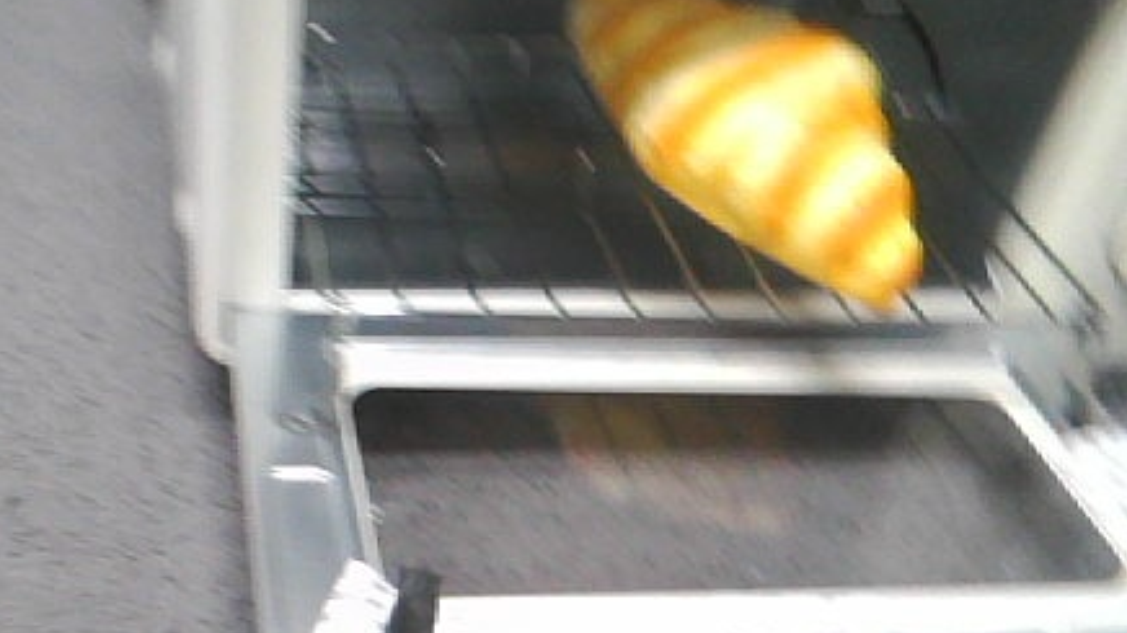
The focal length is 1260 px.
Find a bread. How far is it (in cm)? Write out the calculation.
Location: (743, 104)
Opposite edges: (702, 213), (808, 23)
Apparent size = √((808 - 702)² + (213 - 23)²) = 218 px
Actual size ≈ 6.6 cm
Depth = focal length · actual size / apparent size = 1260 · 6.6 / 218 = 38.1 cm
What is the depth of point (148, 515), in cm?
38.5
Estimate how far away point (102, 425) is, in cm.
41.6
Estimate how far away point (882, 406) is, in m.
0.468
